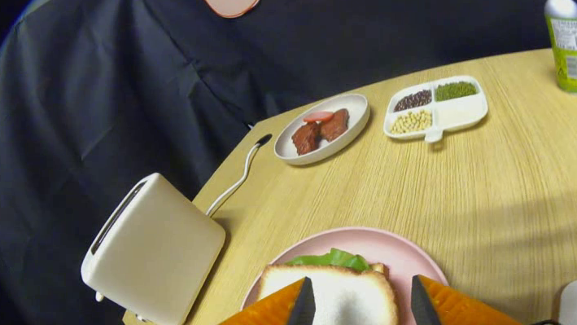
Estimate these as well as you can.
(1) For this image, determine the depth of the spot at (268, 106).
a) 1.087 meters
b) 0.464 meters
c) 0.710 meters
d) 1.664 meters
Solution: a)
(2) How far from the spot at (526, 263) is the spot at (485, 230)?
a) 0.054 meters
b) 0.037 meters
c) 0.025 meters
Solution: a)
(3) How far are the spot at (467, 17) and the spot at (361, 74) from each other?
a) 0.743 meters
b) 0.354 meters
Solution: b)
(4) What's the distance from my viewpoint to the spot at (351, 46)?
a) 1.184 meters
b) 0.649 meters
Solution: b)
